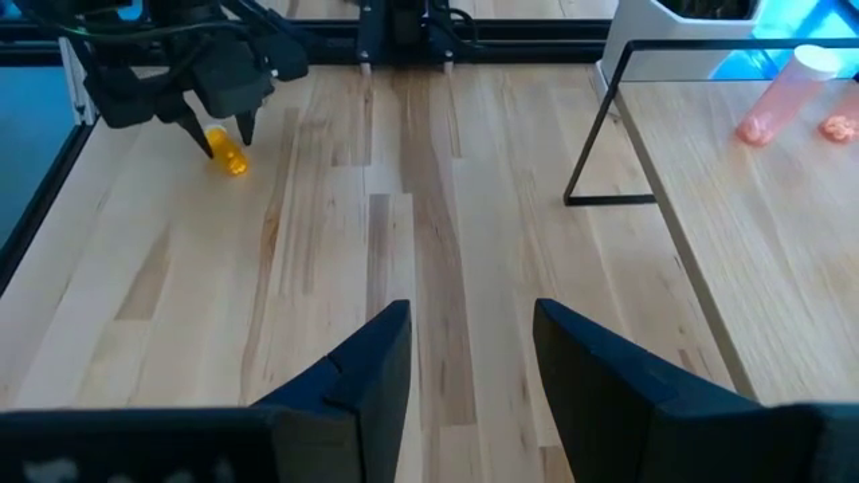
### If only the right half of the picture were kept, would the pink bottle at pixel (812, 67) be cropped out?
no

### Which of the pink bottle at pixel (812, 67) or the yellow bottle at pixel (231, 158) sits with a smaller gap to the image's upper border?
the pink bottle

### Suppose a detector swapped the horizontal pixel positions of the yellow bottle at pixel (231, 158) and the pink bottle at pixel (812, 67), with x growing rightward. Would the x-value it gives the yellow bottle at pixel (231, 158) be too small or too large?
too large

### If the camera may only move in a straight line, which of the yellow bottle at pixel (231, 158) or the pink bottle at pixel (812, 67) is the shorter trip to bump?
the pink bottle

### To move the yellow bottle at pixel (231, 158) closer to the middle of the picture, which way would it have to go, left or right?
right

